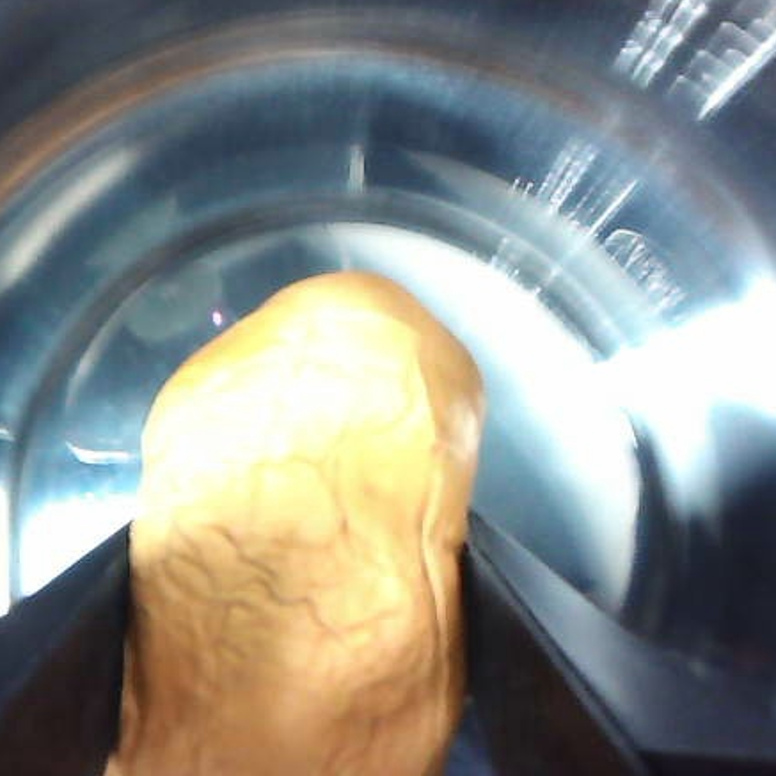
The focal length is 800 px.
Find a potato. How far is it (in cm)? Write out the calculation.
Location: (297, 641)
Opposite edges: (138, 517), (464, 538)
Apparent size = √((464 − 138)² + (538 − 517)²) = 327 px
True size ≈ 4.3 cm
Depth = focal length × true size ÷ apparent size = 800 × 4.3 ÷ 327 = 10.5 cm
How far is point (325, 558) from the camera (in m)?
0.099
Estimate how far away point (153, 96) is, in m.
0.155
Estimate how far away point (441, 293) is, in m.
0.166
